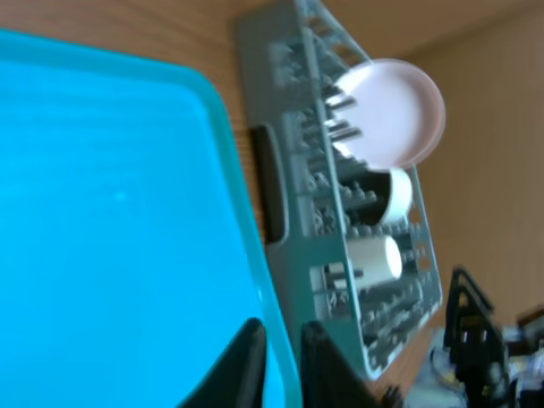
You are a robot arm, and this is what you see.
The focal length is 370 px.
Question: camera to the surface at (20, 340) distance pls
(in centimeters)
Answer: 22.4 cm

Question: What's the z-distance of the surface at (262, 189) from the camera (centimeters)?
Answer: 47.9 cm

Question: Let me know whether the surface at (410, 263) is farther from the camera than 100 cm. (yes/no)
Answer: no

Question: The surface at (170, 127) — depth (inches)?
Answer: 14.3 in

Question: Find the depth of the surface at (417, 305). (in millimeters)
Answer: 688 mm

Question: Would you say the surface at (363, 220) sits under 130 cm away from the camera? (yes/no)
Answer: yes

